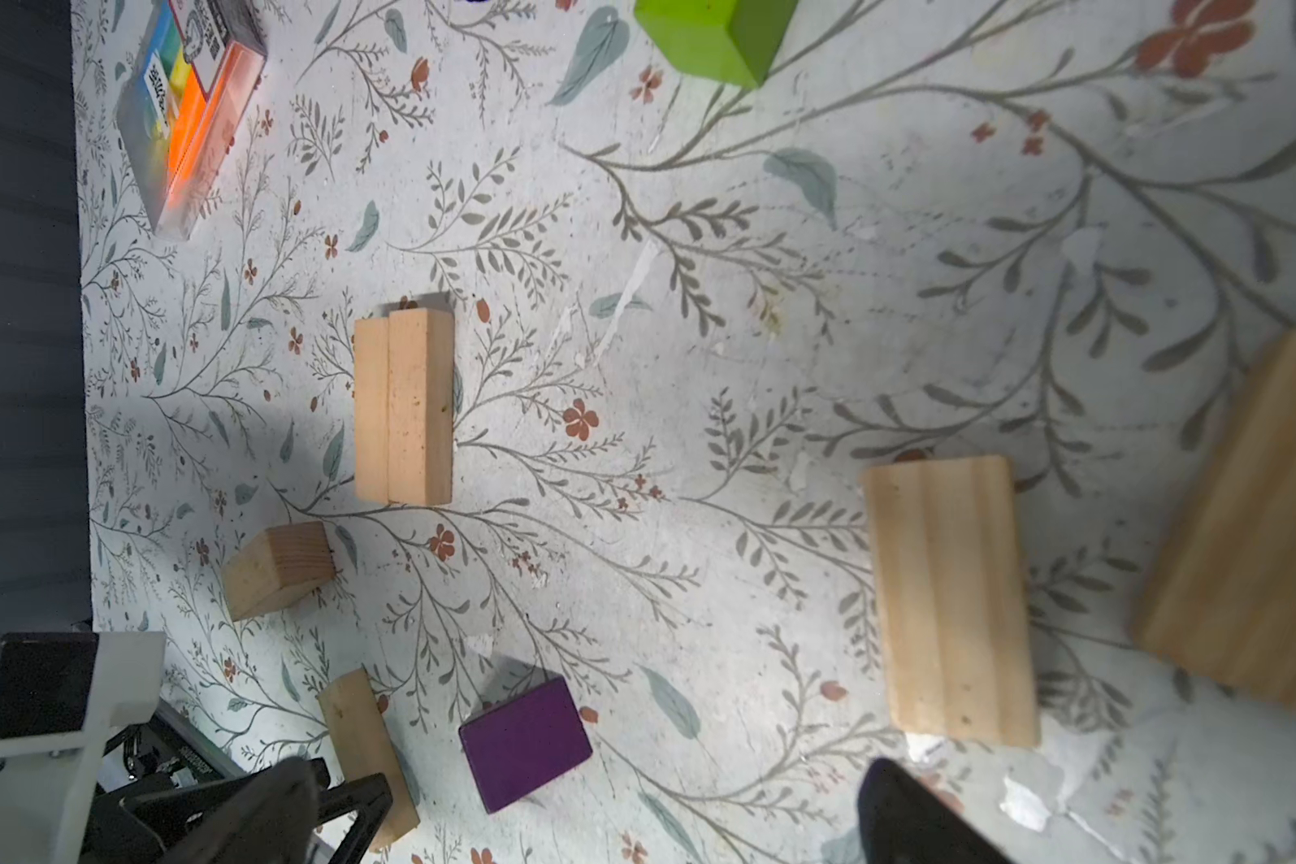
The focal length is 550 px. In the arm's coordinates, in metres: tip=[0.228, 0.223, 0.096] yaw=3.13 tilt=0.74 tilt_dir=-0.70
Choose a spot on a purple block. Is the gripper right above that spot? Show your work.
Purple block: pixel (526, 740)
Going straight down, the gripper lands at: (747, 648)
Error right in the picture: about -0.076 m
Error up in the picture: about -0.041 m
Picture right, in the arm's axes = (cos(yaw), sin(yaw)) = (cos(3.13), sin(3.13)) = (-1.000, 0.012)
Picture up, in the arm's axes = (-sin(yaw), cos(yaw)) = (-0.012, -1.000)
Move = error right * picture right + error up * picture up = -0.076 * (-1.000, 0.012) + (-0.041) * (-0.012, -1.000) = (0.076, 0.040) m
Target = tip + move = (0.228, 0.223) + (0.076, 0.040) = (0.304, 0.263) m
Distance to move = sqrt(0.076^2 + 0.040^2) = 0.086 m
Lined up (within 0.02 m)? 0.086 >= 0.02, so no
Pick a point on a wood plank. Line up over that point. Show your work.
Wood plank: pixel (938, 505)
Going straight down, the gripper lands at: (747, 648)
Error right in the picture: about 0.050 m
Error up in the picture: about 0.043 m
Picture right, in the arm's axes = (cos(yaw), sin(yaw)) = (cos(3.13), sin(3.13)) = (-1.000, 0.012)
Picture up, in the arm's axes = (-sin(yaw), cos(yaw)) = (-0.012, -1.000)
Move = error right * picture right + error up * picture up = 0.050 * (-1.000, 0.012) + 0.043 * (-0.012, -1.000) = (-0.051, -0.042) m
Target = tip + move = (0.228, 0.223) + (-0.051, -0.042) = (0.177, 0.181) m
Distance to move = sqrt((-0.051)^2 + (-0.042)^2) = 0.066 m
Lined up already (within 0.02 m)? 0.066 >= 0.02, so no
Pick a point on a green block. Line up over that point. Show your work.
Green block: pixel (721, 38)
Going straight down, the gripper lands at: (747, 648)
Error right in the picture: about 0.003 m
Error up in the picture: about 0.151 m
Picture right, in the arm's axes = (cos(yaw), sin(yaw)) = (cos(3.13), sin(3.13)) = (-1.000, 0.012)
Picture up, in the arm's axes = (-sin(yaw), cos(yaw)) = (-0.012, -1.000)
Move = error right * picture right + error up * picture up = 0.003 * (-1.000, 0.012) + 0.151 * (-0.012, -1.000) = (-0.005, -0.151) m
Target = tip + move = (0.228, 0.223) + (-0.005, -0.151) = (0.223, 0.072) m
Distance to move = sqrt((-0.005)^2 + (-0.151)^2) = 0.151 m
Lined up already (within 0.02 m)? 0.151 >= 0.02, so no
